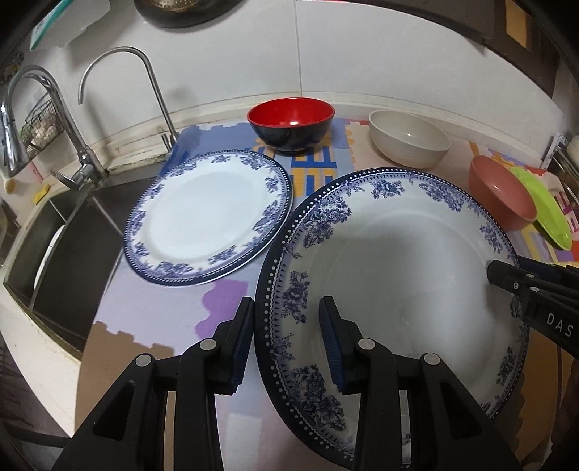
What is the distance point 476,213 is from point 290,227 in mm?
156

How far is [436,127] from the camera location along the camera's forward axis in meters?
0.250

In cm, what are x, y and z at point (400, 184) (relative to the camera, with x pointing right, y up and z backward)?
(8.8, 4.8, -15.1)

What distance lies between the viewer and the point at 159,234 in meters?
0.224

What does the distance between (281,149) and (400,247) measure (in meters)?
0.206

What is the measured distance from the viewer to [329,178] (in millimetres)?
258

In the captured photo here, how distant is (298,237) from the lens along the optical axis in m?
0.132

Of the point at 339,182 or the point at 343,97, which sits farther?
the point at 343,97

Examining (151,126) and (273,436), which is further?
(151,126)

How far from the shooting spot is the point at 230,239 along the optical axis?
21.1 centimetres

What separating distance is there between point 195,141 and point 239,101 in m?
0.109

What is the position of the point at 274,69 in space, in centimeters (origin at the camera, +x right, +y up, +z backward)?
(-2.1, 29.8, -28.7)

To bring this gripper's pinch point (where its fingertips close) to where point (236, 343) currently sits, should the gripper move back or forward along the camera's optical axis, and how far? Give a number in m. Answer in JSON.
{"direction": "back", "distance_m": 0.050}

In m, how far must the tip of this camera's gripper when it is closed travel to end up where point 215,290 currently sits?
0.081

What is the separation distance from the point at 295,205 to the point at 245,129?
20.6cm

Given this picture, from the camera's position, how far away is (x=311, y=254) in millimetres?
130

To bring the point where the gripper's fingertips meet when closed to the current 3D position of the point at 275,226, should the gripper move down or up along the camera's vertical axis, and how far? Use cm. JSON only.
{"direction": "up", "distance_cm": 5.3}

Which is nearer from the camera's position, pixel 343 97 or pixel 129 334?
pixel 129 334

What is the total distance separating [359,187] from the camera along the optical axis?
0.150 m

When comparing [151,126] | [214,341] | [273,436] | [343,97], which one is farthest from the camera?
[151,126]

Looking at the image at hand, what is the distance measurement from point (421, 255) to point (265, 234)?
0.130 metres

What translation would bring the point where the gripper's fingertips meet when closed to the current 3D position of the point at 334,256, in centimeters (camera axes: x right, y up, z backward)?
(2.9, 2.8, -0.3)

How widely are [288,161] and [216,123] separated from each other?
190mm

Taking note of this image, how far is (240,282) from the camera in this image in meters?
0.187

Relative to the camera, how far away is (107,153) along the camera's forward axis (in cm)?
39.9

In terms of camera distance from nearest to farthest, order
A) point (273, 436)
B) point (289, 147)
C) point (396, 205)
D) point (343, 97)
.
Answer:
point (273, 436), point (396, 205), point (289, 147), point (343, 97)

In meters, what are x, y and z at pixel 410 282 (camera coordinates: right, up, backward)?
(0.080, -0.023, -0.126)
